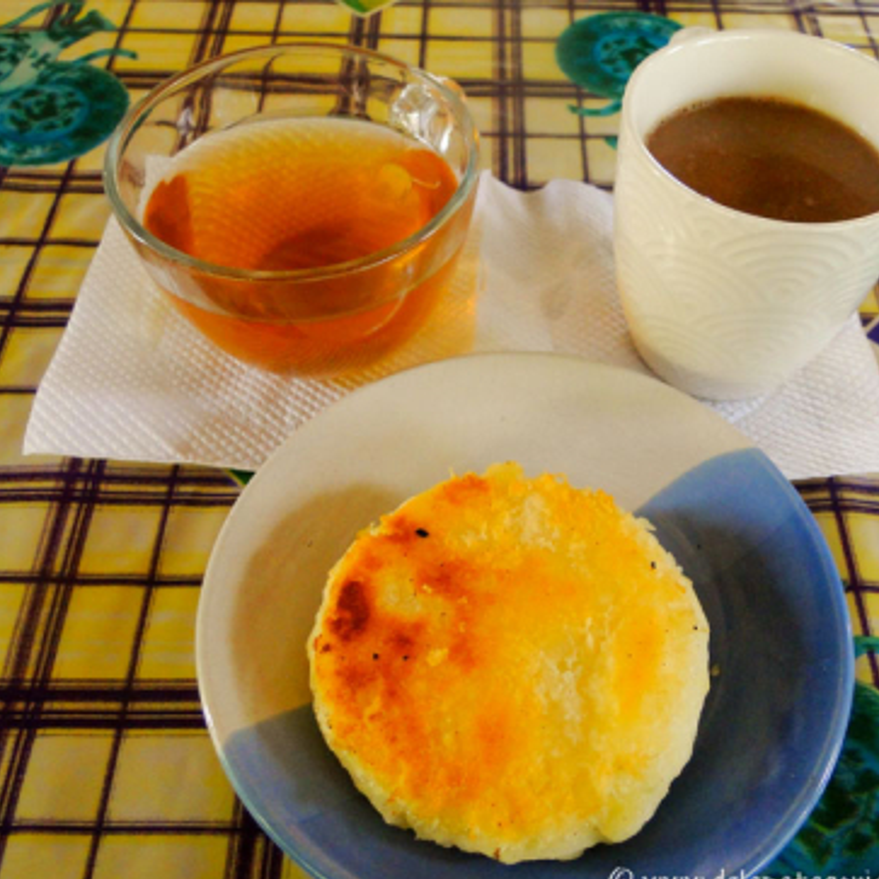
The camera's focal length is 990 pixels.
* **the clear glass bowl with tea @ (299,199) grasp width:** 95 millimeters
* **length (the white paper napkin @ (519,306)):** 234 millimeters
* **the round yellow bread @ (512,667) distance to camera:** 209 millimeters
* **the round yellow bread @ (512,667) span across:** 84 millimeters
